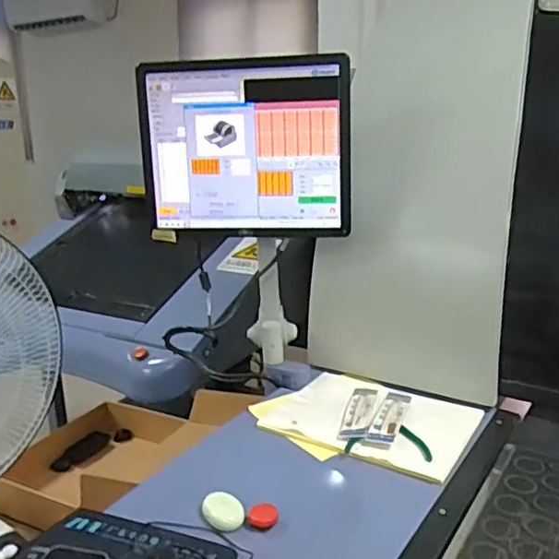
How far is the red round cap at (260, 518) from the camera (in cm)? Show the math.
Edges: (246, 516), (279, 516)
Actual span ≈ 4.4 cm
Span in pixels = 279 − 246 = 33 px
Focal length ≈ 600 px
Depth = focal length × actual span ÷ span in pixels = 600 × 4.4 ÷ 33 = 80.0 cm
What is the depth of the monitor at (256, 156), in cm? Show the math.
Edges: (141, 144), (350, 144)
Actual span ≈ 37.1 cm
Span in pixels = 350 − 141 = 209 px
Depth = focal length × actual span ÷ span in pixels = 600 × 37.1 ÷ 209 = 106.5 cm
